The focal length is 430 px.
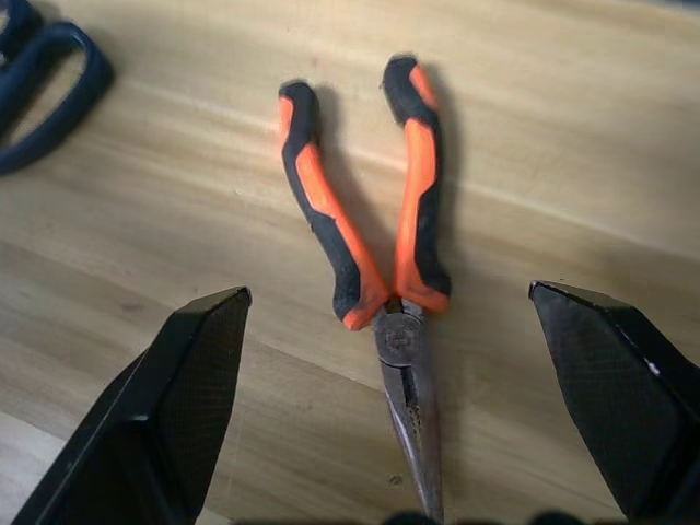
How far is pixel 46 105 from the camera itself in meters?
0.18

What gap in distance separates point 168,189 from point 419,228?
0.10 meters

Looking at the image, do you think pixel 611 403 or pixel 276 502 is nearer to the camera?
pixel 611 403

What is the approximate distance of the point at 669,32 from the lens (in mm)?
170

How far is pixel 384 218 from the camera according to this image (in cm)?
16.2

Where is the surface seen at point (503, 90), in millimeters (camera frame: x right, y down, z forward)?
(63, -69, 170)

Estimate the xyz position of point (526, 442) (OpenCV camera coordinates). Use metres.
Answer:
(0.060, 0.059, 0.140)

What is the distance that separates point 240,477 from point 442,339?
84 mm

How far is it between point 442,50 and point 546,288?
0.400 feet

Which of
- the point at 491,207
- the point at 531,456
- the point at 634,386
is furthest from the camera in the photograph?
the point at 491,207

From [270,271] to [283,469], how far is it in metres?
0.07

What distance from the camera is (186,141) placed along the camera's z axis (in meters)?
0.17

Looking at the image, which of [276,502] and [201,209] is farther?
[201,209]

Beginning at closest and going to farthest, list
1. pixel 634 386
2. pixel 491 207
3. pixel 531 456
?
1. pixel 634 386
2. pixel 531 456
3. pixel 491 207

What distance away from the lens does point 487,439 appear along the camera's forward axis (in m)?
0.14

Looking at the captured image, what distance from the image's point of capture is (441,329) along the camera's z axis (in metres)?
0.15

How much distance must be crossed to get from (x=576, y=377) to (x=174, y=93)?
18.0cm

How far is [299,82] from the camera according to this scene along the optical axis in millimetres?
165

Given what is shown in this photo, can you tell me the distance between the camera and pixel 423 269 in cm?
13.8

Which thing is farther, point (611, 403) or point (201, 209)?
point (201, 209)

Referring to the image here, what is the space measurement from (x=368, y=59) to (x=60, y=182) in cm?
13.7

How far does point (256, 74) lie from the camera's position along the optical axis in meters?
0.18

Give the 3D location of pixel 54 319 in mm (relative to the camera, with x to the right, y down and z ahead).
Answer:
(-112, 22, 163)
